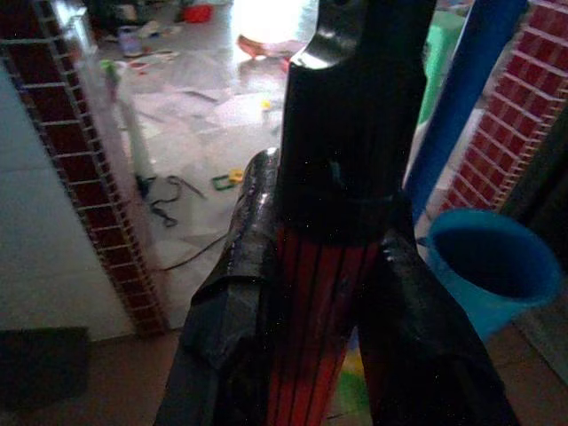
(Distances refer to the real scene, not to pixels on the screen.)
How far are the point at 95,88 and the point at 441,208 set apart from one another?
1004 mm

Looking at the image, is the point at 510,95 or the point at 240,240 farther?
the point at 510,95

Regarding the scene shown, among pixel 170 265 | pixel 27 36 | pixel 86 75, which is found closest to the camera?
pixel 27 36

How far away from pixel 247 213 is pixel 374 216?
1.14 inches

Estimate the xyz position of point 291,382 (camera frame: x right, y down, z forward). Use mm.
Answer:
(1, 44, 92)

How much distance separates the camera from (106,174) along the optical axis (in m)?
0.546

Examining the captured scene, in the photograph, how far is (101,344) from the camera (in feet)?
2.805

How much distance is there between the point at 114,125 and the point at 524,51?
0.884 meters

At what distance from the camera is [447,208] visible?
112.1cm

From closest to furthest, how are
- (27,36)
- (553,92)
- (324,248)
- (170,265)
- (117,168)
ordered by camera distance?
1. (324,248)
2. (27,36)
3. (117,168)
4. (553,92)
5. (170,265)

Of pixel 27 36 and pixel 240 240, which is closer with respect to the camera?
pixel 240 240

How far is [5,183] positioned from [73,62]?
21.8cm

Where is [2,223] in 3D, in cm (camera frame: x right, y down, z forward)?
(-45.2, 2.0, 57.1)

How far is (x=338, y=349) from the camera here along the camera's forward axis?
0.087m

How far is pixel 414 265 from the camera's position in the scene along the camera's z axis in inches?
2.68

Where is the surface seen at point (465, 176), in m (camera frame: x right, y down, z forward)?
(0.514, -0.099, 1.041)

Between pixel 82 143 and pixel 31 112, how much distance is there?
0.067 metres

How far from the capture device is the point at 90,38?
0.551 m

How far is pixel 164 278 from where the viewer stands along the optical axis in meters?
0.962

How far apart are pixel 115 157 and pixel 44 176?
10.6 cm

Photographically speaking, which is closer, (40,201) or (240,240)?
(240,240)

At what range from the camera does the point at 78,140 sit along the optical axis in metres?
0.498

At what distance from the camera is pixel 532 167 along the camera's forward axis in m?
0.867
